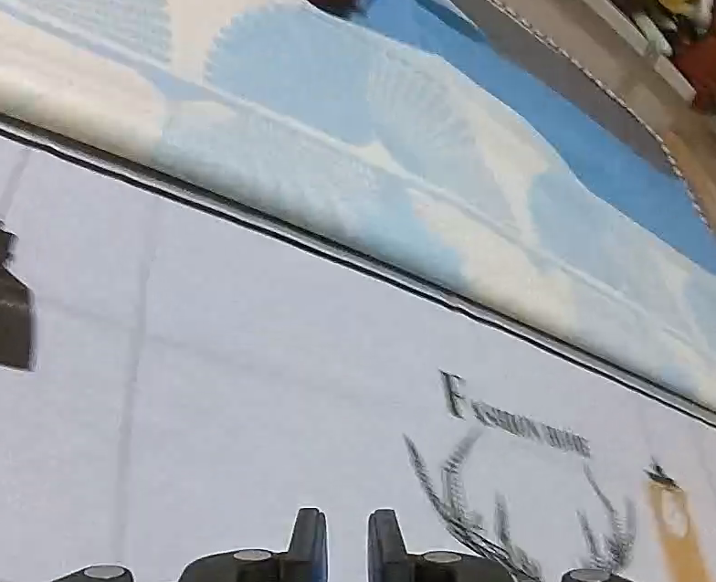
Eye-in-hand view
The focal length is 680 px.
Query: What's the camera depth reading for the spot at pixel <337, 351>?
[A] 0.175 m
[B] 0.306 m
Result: [B] 0.306 m
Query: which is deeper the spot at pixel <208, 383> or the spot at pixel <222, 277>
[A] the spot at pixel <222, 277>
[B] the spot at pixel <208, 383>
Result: [A] the spot at pixel <222, 277>
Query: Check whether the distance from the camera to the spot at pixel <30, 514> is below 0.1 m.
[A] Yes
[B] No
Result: [B] No
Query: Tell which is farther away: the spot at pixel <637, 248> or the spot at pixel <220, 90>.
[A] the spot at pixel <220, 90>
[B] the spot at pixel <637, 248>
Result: [B] the spot at pixel <637, 248>
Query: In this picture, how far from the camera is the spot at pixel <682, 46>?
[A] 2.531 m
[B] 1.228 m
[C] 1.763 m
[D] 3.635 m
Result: [B] 1.228 m
